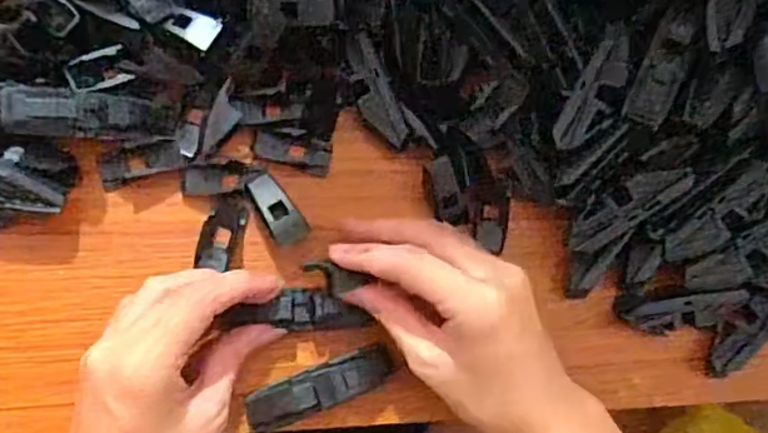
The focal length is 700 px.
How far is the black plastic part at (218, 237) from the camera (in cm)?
34.9
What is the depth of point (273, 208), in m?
0.35
